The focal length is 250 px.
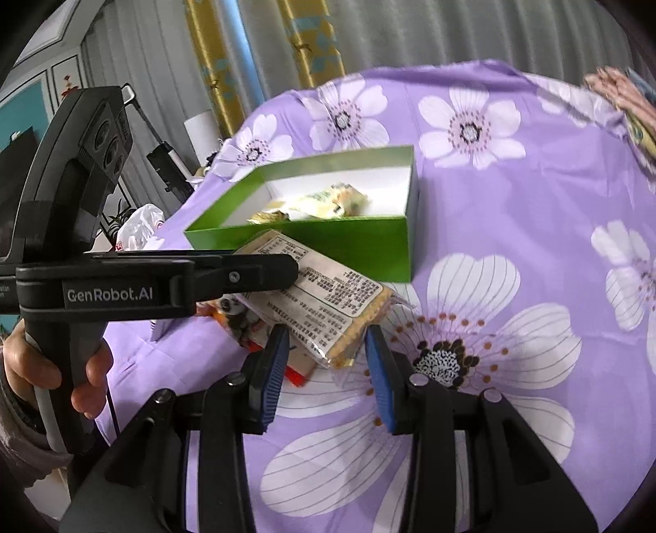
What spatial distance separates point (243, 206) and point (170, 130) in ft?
4.800

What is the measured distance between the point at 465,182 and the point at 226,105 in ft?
4.065

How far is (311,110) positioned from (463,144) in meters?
0.366

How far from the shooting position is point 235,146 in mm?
681

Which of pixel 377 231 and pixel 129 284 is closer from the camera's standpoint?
pixel 129 284

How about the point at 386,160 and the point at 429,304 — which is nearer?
the point at 429,304

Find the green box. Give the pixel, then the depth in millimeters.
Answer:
[361, 246], 213 millimeters

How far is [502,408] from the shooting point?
0.056 meters

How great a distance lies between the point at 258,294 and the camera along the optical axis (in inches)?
5.43

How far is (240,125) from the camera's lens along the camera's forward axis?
110.3 centimetres

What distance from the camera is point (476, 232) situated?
9.85 inches

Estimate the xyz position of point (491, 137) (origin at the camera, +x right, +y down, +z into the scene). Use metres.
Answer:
(0.334, -0.269, 0.387)

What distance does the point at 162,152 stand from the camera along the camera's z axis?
1076 mm

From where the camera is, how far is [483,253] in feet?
0.736

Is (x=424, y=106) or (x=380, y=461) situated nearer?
(x=380, y=461)

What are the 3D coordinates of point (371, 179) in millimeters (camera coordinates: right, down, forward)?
(65, -137, 370)

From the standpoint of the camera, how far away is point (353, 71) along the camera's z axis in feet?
2.654

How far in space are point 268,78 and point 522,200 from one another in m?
1.119
